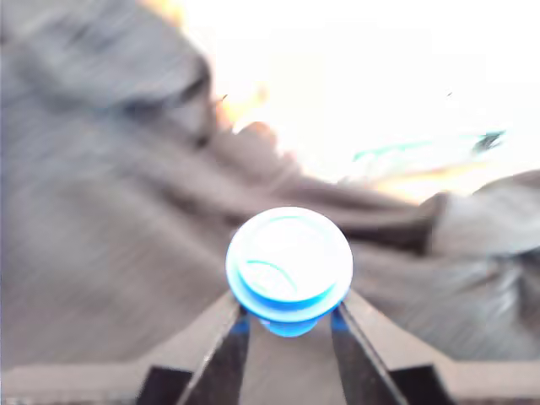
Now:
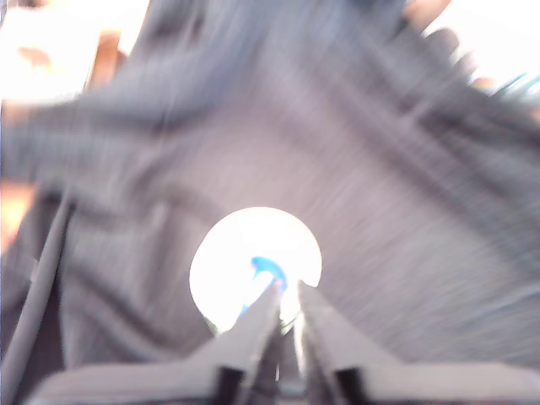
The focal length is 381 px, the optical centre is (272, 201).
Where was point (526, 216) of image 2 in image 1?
hidden
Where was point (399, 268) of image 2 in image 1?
out of view
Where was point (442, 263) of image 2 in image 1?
out of view
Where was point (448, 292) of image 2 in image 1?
out of view
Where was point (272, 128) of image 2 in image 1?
[36, 302]
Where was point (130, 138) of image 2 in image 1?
out of view
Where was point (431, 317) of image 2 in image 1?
out of view
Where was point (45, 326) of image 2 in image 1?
out of view
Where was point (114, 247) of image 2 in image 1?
out of view
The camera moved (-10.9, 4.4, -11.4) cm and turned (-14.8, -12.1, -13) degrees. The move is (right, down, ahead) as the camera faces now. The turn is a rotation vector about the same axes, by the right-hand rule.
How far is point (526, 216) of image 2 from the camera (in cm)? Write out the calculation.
In image 1: hidden, so can't triangulate
Depth by eye ~ 37.0 cm
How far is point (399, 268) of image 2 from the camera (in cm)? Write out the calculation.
In image 1: out of view, so can't triangulate
Depth by eye ~ 34.3 cm
